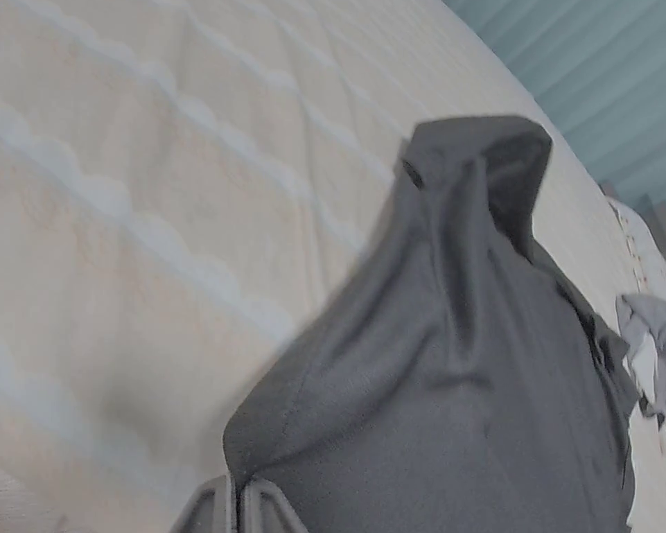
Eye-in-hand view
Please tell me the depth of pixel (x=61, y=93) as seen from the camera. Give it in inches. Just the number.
4.9

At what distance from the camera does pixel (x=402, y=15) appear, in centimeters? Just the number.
54.7

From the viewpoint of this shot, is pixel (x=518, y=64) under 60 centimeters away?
no

